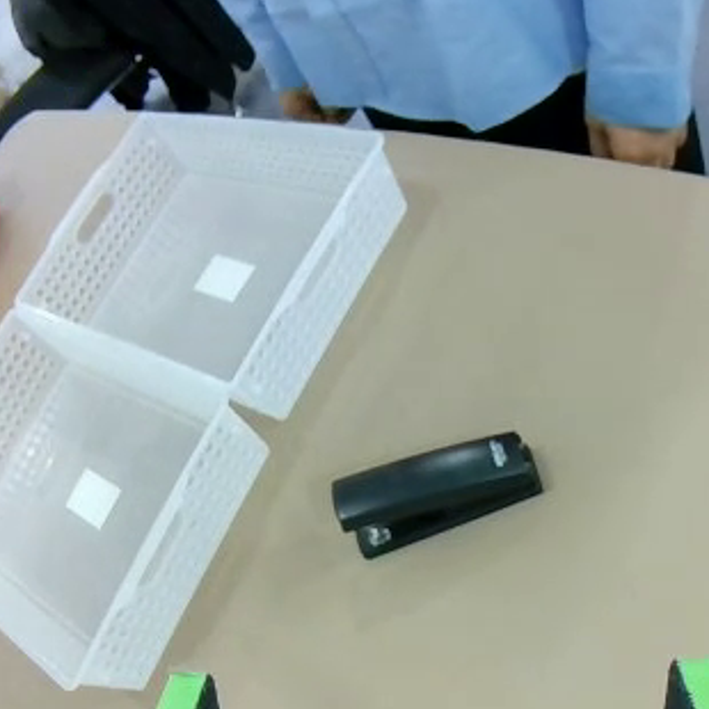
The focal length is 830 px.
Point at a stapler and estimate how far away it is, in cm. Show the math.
Position in the image: (435, 490)
Endpoints: (341, 524), (534, 459)
Apparent size = sqrt((534 - 341)^2 + (524 - 459)^2) = 204 px
True size ≈ 11.5 cm
Depth = focal length * true size / apparent size = 830 * 11.5 / 204 = 46.8 cm
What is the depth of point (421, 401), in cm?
54.3
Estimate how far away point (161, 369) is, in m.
0.545
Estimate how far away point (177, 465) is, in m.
0.600
